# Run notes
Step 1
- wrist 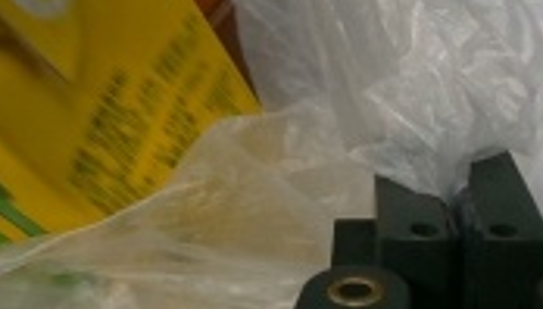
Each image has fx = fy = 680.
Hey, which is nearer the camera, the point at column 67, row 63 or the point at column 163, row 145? the point at column 67, row 63
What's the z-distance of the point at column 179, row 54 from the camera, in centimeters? about 11.8 cm
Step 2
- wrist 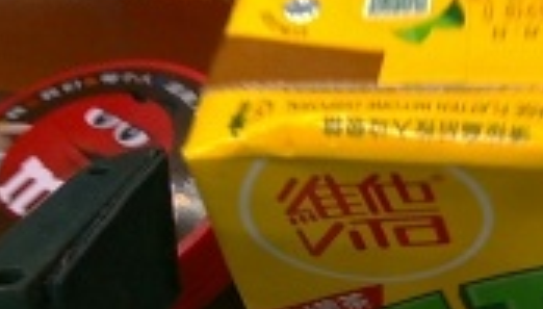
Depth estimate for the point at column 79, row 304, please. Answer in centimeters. about 7.4 cm
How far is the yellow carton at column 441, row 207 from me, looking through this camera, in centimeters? about 8.9 cm
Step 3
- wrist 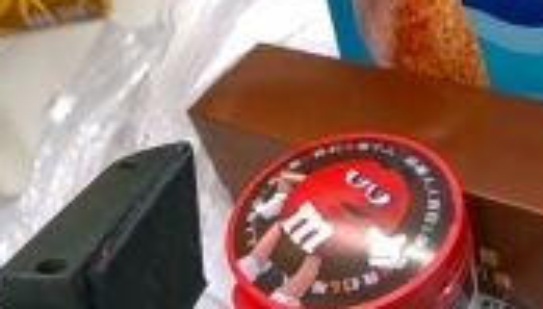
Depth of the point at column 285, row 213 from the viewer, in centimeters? about 18.5 cm
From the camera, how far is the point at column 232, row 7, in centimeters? about 28.5 cm
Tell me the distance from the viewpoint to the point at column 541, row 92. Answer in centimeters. about 21.6 cm
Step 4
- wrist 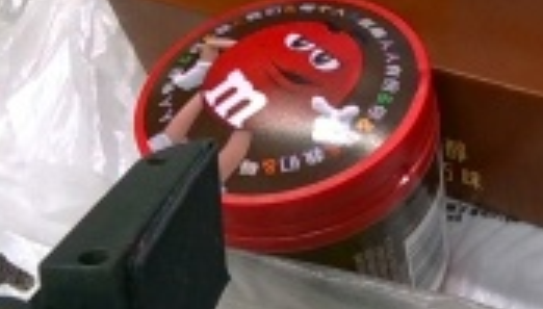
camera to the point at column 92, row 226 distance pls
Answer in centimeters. about 7.8 cm
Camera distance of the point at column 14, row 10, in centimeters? about 23.6 cm
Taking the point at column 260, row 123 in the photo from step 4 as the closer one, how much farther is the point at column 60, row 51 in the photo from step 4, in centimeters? about 9.4 cm
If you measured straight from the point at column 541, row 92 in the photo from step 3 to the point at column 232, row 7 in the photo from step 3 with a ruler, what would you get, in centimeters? about 13.2 cm
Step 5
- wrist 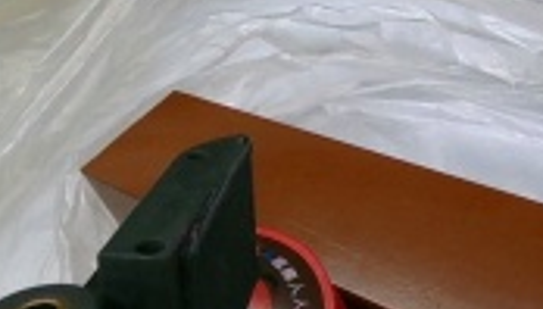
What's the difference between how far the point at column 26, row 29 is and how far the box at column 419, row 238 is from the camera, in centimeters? about 7.9 cm
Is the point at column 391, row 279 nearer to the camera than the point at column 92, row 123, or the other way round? the point at column 391, row 279
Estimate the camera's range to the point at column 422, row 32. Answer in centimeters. about 28.2 cm
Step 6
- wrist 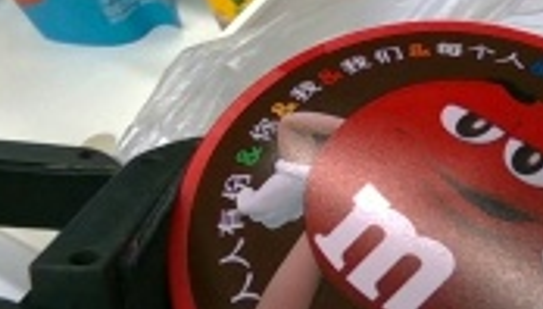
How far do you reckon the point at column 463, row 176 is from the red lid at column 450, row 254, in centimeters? about 1.1 cm
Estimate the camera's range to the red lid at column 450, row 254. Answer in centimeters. about 7.8 cm
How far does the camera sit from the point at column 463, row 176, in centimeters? about 8.4 cm
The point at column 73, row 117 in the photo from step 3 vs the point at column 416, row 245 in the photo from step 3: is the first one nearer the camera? no
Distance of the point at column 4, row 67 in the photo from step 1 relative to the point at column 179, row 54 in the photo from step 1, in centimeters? about 3.5 cm
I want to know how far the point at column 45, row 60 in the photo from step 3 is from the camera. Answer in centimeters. about 32.1 cm
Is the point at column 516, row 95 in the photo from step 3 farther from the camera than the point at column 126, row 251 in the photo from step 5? yes
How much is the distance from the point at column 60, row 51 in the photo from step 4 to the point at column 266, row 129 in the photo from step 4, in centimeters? about 12.0 cm
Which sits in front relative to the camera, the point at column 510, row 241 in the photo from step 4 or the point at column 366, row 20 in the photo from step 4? the point at column 366, row 20 in the photo from step 4
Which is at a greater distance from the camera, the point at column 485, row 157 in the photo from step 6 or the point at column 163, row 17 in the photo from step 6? the point at column 163, row 17 in the photo from step 6
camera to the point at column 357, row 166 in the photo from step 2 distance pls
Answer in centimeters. about 8.7 cm
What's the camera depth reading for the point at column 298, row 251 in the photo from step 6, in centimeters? about 8.1 cm
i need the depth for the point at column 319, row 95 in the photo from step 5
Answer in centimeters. about 30.5 cm
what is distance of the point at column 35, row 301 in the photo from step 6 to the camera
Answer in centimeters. about 7.3 cm
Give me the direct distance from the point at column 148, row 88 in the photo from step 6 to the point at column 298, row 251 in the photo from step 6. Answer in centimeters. about 32.2 cm
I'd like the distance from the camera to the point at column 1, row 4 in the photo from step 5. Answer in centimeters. about 25.0 cm
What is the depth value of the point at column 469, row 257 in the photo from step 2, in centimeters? about 9.5 cm
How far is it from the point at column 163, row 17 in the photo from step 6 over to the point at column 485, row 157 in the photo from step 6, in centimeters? about 35.8 cm
